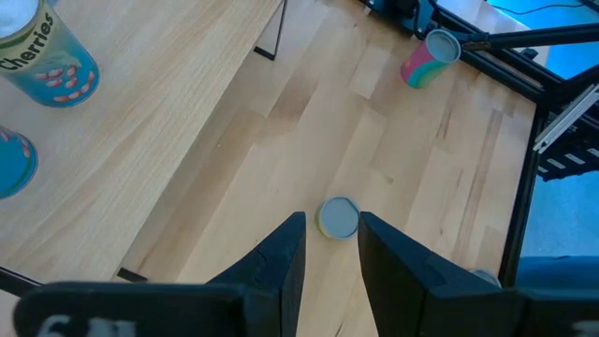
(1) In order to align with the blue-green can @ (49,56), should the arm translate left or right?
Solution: left
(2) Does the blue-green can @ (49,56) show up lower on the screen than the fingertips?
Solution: no
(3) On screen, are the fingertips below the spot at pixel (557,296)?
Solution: no
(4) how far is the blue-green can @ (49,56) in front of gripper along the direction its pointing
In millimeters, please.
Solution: 161
